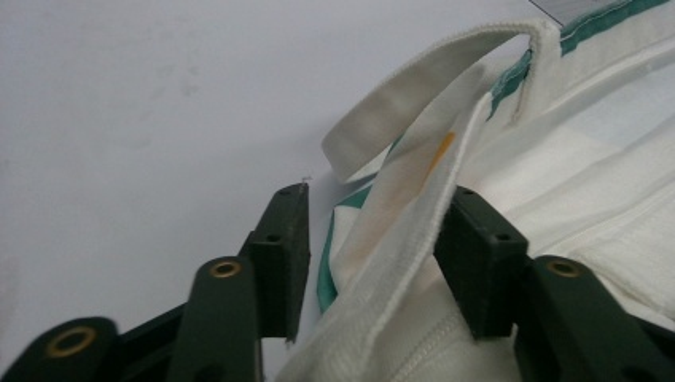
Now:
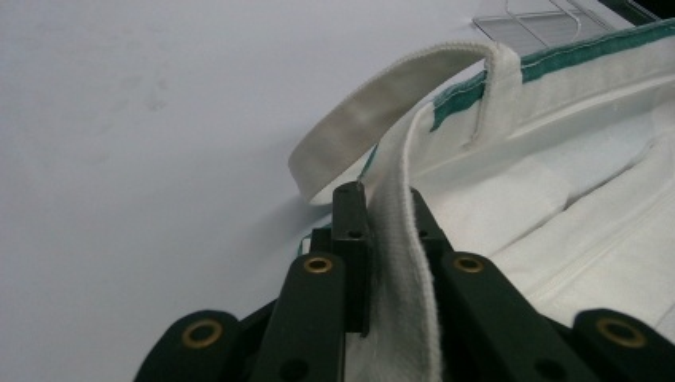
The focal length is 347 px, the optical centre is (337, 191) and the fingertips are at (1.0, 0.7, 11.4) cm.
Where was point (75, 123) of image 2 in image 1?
[119, 111]
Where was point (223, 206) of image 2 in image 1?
[260, 185]
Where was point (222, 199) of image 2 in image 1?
[258, 179]
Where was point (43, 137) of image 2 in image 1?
[92, 126]
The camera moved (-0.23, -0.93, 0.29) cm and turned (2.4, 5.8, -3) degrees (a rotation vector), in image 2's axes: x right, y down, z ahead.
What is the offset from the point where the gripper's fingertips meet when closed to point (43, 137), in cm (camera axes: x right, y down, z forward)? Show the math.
In image 1: (92, 126)
Lens distortion: small
With the camera's turn undone = (92, 126) rotated by (-2.4, -5.8, 3) degrees = (41, 122)
Parallax in y = 122 - 137 = -15 px
Pixels from centre = 122 - 191 = -69 px
Depth = (focal length × move down - pixels from centre × move ahead) / parallax = (347 × (-0.93) - (-69) × 0.29) / (-15) = (-322.71 - (-20.01)) / (-15) = -302.7 / (-15) = 20.2 cm
Right of the camera ≈ -17.3 cm
Down from the camera ≈ -3.2 cm
From the fingertips = (right, down, depth) - fingertips = (-17.3, -3.2, 20.2) - (1.0, 0.7, 11.4) = (-18.3, -3.9, 8.8) cm
Between the fingers? no
